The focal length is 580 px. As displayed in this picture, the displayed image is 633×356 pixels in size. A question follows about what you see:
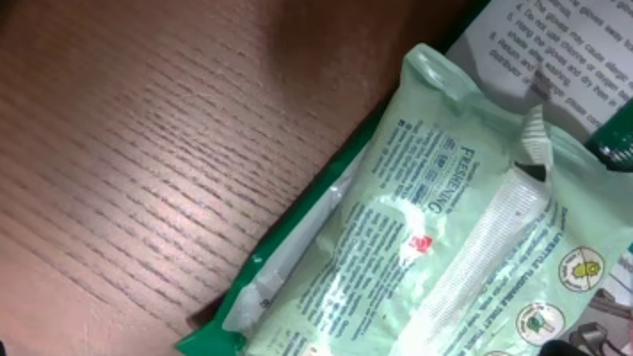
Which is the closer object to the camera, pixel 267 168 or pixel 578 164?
pixel 578 164

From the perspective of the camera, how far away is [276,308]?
17.5cm

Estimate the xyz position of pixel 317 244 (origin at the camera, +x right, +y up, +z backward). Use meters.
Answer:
(0.000, -0.020, -0.173)

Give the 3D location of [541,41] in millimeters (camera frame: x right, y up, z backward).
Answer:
(65, 39, -172)

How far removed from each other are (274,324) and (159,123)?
77mm

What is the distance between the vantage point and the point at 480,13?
17.2 centimetres

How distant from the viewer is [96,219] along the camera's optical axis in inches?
8.06

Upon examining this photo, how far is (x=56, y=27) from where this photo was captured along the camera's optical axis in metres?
0.185

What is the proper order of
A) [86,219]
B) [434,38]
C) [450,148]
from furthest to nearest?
[86,219] > [434,38] > [450,148]

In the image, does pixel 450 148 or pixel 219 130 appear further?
pixel 219 130

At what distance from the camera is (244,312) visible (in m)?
0.190

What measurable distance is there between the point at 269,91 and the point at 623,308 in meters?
0.132

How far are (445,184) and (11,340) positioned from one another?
179mm

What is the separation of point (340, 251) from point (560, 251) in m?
0.060

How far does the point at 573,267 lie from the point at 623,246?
0.050ft

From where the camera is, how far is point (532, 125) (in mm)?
170

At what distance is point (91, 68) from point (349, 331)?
0.394 feet

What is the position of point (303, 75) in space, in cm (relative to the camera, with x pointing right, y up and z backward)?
(-0.5, 3.3, -18.8)

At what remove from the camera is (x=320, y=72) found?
0.187 metres

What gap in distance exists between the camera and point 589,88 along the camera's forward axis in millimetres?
175

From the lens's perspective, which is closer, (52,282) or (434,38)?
(434,38)

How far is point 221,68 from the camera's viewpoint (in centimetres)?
18.8

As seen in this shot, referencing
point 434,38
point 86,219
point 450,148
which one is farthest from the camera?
point 86,219
